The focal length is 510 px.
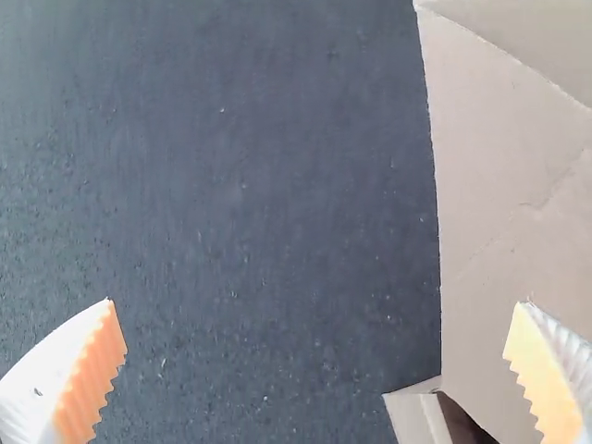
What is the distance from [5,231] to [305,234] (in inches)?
7.53

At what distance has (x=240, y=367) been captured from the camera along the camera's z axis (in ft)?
0.81

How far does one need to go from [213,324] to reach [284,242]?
0.188 ft

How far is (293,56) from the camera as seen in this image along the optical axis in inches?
12.27

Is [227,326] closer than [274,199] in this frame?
Yes

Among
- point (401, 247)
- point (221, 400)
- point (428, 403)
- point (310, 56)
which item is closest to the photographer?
point (428, 403)

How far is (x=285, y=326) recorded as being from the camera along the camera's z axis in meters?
0.26

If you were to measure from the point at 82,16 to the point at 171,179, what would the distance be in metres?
0.18

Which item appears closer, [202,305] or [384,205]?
[202,305]

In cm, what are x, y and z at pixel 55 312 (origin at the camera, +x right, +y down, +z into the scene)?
(-15.0, 4.6, 25.0)

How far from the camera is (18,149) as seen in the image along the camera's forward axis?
28.3 centimetres

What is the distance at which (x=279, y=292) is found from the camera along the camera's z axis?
0.26 meters

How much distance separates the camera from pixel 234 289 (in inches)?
10.27

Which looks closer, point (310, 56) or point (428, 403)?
point (428, 403)

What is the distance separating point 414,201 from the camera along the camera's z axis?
282mm

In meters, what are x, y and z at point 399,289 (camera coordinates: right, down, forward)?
(0.042, 0.031, 0.265)

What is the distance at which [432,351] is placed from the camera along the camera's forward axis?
254mm

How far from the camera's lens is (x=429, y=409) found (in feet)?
0.54

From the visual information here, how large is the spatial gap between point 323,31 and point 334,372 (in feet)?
0.71

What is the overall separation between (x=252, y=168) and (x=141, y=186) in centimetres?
6.6

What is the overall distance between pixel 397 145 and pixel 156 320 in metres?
0.17

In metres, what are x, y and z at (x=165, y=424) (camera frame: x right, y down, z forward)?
(-0.079, 0.099, 0.235)

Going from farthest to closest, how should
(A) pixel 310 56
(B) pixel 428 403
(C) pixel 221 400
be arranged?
(A) pixel 310 56
(C) pixel 221 400
(B) pixel 428 403
